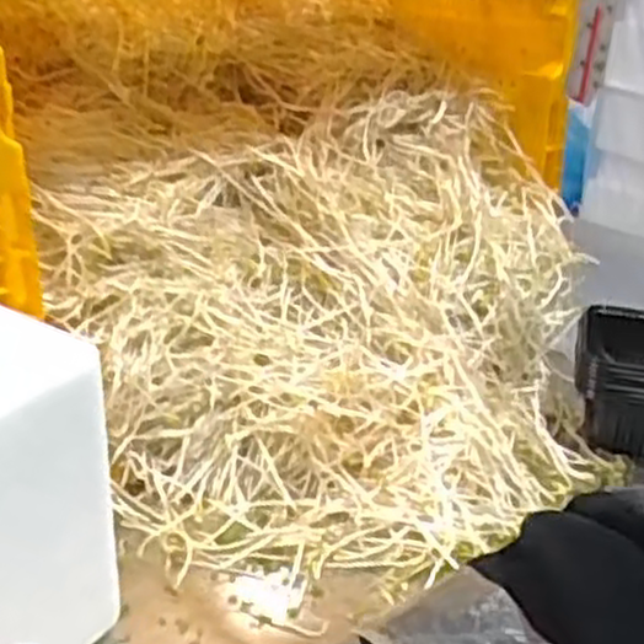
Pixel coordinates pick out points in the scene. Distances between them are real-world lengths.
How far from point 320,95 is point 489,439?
1.152 ft

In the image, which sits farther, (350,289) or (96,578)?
(350,289)

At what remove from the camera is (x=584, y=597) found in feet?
0.95

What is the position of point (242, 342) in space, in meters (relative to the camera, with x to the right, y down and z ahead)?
(-0.062, 0.016, 0.762)

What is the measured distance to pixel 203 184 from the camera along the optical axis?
804mm

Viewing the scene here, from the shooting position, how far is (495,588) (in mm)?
310

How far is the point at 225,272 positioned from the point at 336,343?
0.349ft

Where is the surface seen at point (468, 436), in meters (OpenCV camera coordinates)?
(0.113, 0.088, 0.744)

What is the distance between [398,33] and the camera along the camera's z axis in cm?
94.6

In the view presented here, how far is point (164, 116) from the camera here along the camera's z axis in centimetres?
81.6

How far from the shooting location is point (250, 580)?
671 millimetres

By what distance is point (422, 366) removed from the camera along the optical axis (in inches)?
30.51

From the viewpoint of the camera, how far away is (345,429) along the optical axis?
0.74 m

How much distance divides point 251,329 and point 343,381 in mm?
84

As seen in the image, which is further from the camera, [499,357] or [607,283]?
[607,283]

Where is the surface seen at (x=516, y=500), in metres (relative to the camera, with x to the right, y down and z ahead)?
(0.150, 0.138, 0.745)

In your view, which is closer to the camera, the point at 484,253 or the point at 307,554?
the point at 307,554

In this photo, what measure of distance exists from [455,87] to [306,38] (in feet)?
0.50

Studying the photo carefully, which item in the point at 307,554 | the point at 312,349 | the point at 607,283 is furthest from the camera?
the point at 607,283

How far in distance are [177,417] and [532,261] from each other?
0.37m

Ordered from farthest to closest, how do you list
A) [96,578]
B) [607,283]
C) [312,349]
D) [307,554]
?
[607,283], [312,349], [307,554], [96,578]

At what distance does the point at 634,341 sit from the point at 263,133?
0.38 meters

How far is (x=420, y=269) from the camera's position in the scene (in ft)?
2.75
